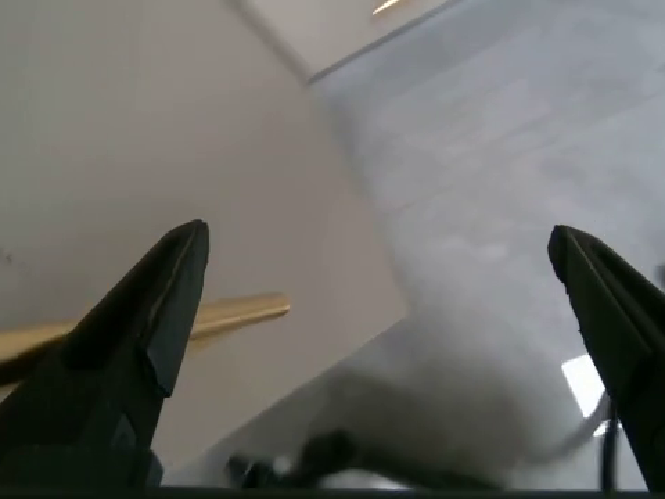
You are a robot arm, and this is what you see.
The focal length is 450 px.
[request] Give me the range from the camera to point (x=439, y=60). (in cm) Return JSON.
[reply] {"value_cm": 74.0}
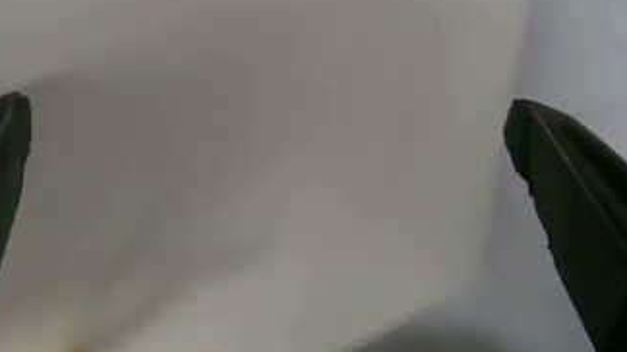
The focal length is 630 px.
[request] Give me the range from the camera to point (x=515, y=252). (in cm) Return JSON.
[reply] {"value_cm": 65.8}
